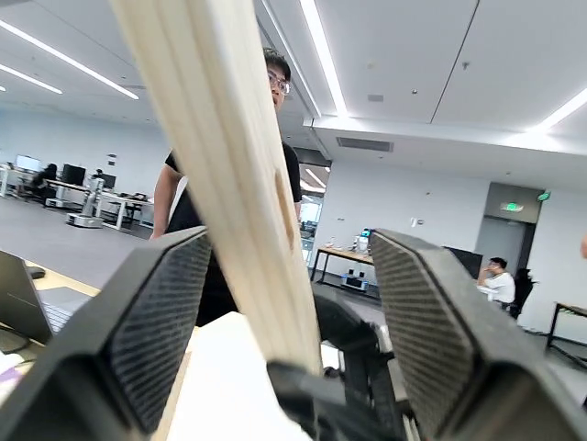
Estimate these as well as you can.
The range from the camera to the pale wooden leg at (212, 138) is 7 cm.
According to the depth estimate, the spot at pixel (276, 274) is 10 cm from the camera.
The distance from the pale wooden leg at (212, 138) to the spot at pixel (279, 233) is 4 cm.
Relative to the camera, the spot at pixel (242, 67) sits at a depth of 7 cm.
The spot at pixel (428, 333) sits 6 cm from the camera.
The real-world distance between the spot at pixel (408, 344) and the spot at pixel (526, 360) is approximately 3 cm.
